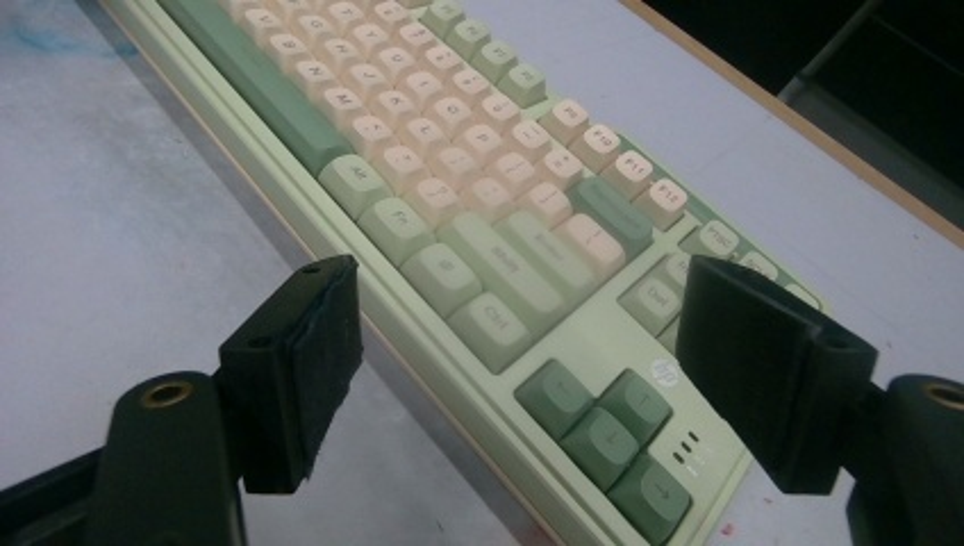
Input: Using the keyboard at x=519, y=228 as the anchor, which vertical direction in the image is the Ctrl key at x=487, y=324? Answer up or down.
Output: down
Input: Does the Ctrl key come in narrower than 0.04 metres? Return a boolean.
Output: true
